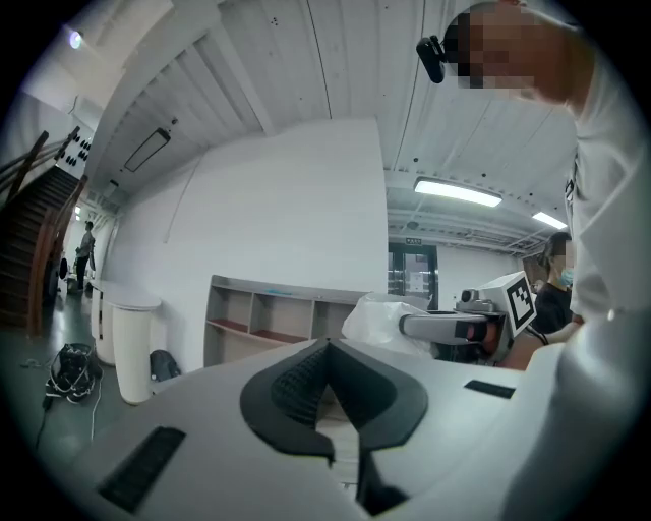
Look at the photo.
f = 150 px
the surface at (267, 146) vs the surface at (397, 236) farther: the surface at (397, 236)
closest to lens, the surface at (395, 273) or the surface at (386, 230): the surface at (386, 230)
the surface at (411, 205) camera range: 237 cm
the surface at (454, 244) distance from viewpoint: 309 cm
the surface at (448, 333) z-depth: 13 cm
